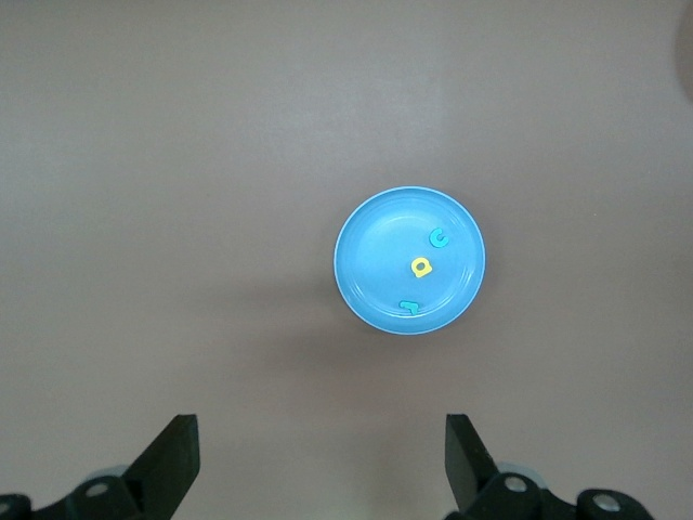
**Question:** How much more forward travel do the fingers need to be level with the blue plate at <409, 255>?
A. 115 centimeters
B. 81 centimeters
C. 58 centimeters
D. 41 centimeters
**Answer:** D

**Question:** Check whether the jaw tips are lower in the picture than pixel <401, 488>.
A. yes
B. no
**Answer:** B

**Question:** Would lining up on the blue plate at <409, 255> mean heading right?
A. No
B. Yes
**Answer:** B

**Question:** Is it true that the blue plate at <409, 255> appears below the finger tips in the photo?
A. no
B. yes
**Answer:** A

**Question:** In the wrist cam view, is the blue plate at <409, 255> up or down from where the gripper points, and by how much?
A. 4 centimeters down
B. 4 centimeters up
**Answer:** B

